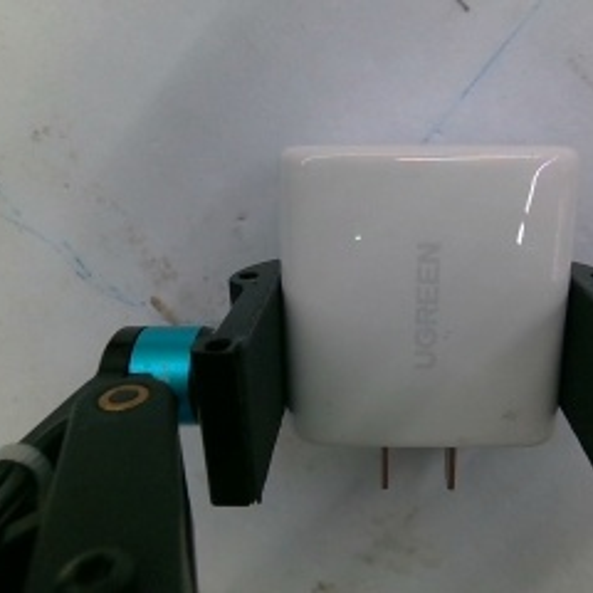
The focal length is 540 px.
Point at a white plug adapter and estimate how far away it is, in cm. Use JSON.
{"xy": [426, 231], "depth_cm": 7.5}
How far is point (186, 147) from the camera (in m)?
0.11
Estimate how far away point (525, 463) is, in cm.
12.1
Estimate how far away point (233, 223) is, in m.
0.11
